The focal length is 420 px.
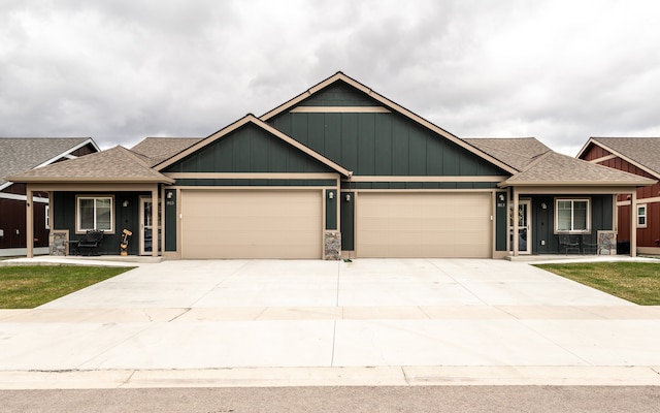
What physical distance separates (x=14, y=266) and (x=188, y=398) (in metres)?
12.9

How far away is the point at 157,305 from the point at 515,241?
1284 cm

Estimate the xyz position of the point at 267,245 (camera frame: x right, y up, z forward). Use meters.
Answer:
(-2.34, -1.45, 15.66)

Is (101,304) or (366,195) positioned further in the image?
(366,195)

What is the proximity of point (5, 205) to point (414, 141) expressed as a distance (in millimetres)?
20251

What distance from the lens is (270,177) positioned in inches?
612

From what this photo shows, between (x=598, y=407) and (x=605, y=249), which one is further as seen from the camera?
(x=605, y=249)

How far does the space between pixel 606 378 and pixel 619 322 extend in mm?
2876

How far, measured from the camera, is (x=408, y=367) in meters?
5.20

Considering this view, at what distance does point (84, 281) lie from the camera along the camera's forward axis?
11.3 m

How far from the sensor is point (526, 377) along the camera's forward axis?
4.93 m

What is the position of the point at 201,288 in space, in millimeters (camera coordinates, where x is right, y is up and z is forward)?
(-3197, -2042, 10383)

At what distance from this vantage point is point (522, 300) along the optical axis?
29.6ft

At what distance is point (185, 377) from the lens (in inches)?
195

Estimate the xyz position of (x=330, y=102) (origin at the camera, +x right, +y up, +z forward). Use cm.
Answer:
(2, 427, 1717)

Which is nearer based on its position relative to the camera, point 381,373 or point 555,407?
point 555,407

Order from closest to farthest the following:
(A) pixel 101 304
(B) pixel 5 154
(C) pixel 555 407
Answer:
(C) pixel 555 407, (A) pixel 101 304, (B) pixel 5 154

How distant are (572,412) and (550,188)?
13443 millimetres

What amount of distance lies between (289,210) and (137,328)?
9132 millimetres

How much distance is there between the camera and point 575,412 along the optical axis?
405 cm

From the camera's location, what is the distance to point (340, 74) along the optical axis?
16.8 meters

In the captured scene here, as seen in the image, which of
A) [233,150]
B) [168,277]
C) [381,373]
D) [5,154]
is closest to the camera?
[381,373]

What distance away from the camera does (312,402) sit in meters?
4.26
